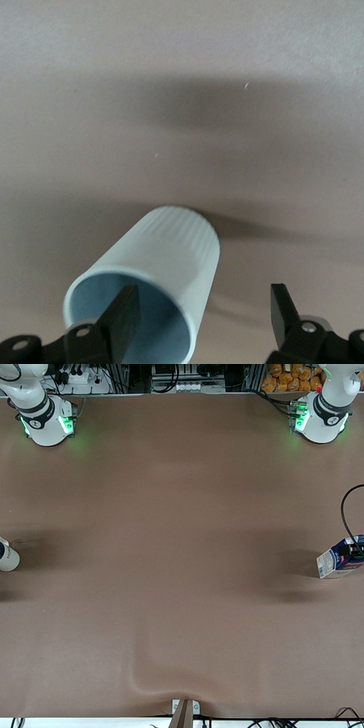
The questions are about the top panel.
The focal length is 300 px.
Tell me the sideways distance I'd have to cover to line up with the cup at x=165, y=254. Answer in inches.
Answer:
1.0 inches left
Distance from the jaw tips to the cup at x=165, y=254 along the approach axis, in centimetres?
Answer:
1.7 centimetres
